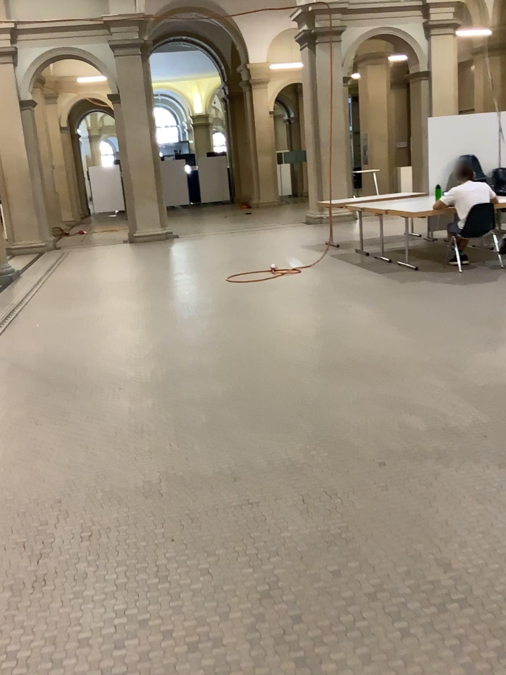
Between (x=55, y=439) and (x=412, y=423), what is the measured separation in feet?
6.80

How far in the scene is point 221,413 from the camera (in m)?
4.09

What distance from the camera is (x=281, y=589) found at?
7.93 feet

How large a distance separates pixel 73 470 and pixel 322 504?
135 cm

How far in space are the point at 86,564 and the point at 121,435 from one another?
1284 millimetres

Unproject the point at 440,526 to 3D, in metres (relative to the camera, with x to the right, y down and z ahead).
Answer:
(0.76, 0.76, 2.72)

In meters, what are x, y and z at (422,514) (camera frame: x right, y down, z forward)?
(0.71, 0.74, 2.82)

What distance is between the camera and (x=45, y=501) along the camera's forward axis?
3.19 m

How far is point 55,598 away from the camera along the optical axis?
246 cm

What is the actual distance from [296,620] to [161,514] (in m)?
0.93

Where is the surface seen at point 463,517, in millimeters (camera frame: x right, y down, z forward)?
(859, 736, 2769)

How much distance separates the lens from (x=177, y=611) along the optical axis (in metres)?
2.34

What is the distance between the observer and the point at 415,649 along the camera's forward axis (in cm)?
208

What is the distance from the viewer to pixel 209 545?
2.72 meters

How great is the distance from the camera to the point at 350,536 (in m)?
2.71

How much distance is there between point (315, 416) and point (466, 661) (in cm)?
200

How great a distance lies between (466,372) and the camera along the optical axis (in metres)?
4.42
